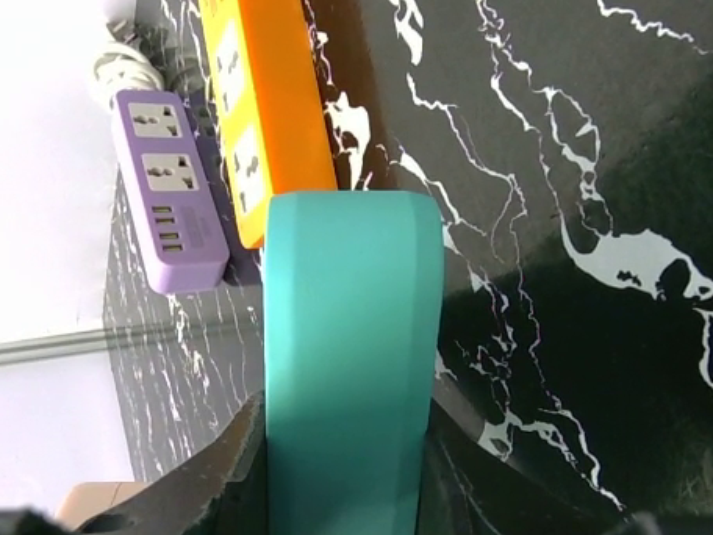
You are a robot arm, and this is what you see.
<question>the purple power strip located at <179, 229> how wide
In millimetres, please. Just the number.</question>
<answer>55</answer>
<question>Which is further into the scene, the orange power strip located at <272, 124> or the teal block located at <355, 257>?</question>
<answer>orange power strip</answer>
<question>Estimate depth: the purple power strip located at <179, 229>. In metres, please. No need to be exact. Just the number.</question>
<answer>0.40</answer>
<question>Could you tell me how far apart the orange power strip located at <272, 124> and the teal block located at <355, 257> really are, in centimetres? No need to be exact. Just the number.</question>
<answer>17</answer>
